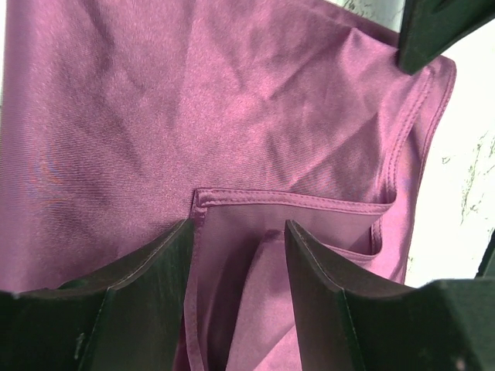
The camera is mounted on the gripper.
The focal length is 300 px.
Along the gripper's pointing direction, the cloth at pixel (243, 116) lies ahead of the fingertips by 51 millimeters.
With respect to the gripper tips, the lateral displacement of the cloth is 3 millimeters right.
